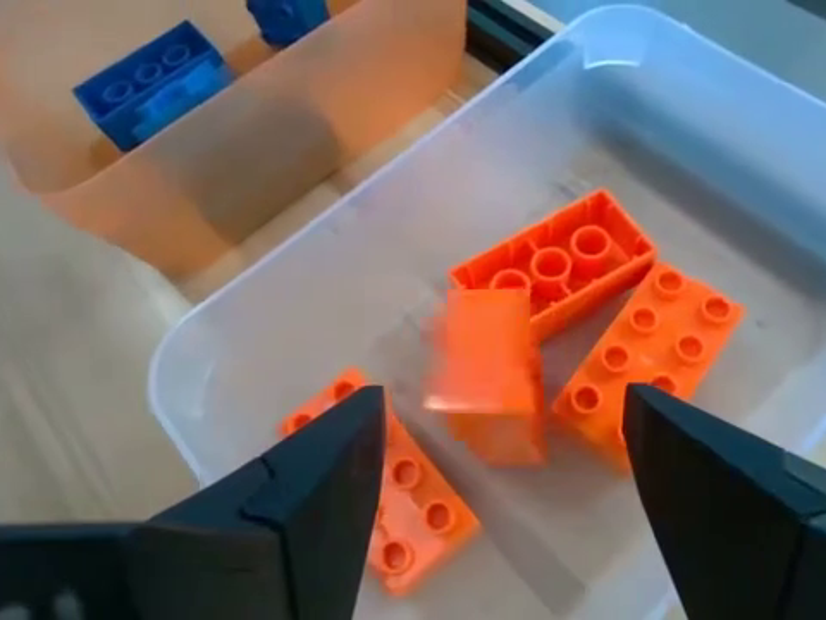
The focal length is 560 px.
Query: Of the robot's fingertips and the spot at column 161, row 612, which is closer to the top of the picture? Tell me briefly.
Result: The robot's fingertips are nearer the top of the picture than the spot at column 161, row 612.
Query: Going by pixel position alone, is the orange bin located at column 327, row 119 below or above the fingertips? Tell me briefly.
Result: The orange bin located at column 327, row 119 appears above the fingertips in the photo.
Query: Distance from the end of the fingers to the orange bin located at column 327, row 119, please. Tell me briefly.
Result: Around 15.9 cm, I'd say.
